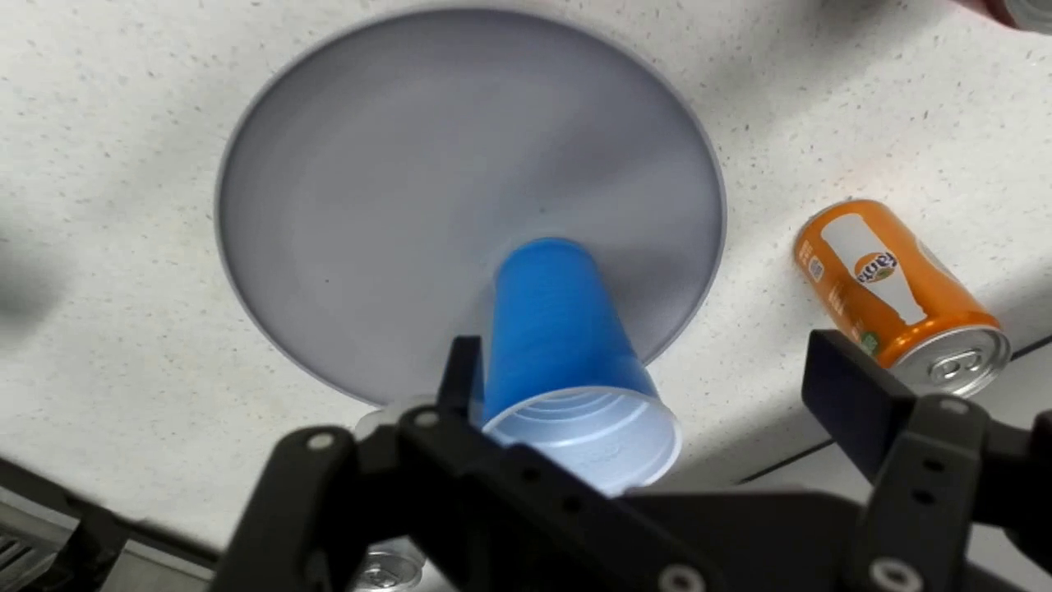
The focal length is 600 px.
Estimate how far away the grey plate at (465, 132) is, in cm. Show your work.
Physical span ≈ 25.0 cm
Edge pixels: (218, 238), (714, 156)
Span in the image = √((714 − 218)² + (238 − 156)²) = 503 px
Depth = focal length × physical span / span in the image = 600 × 25.0 / 503 = 29.8 cm
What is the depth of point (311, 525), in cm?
8.6
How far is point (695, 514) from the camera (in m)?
0.090
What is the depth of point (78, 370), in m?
0.374
